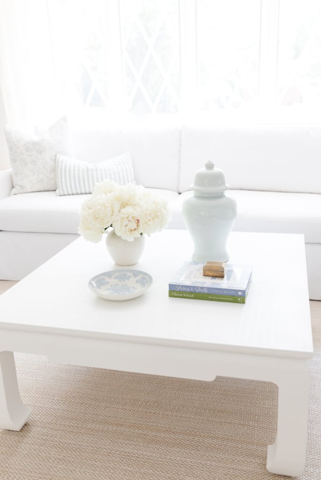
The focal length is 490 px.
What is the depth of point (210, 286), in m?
1.438
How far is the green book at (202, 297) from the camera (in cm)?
141.1
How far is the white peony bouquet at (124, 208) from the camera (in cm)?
156.2
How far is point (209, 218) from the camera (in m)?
1.640
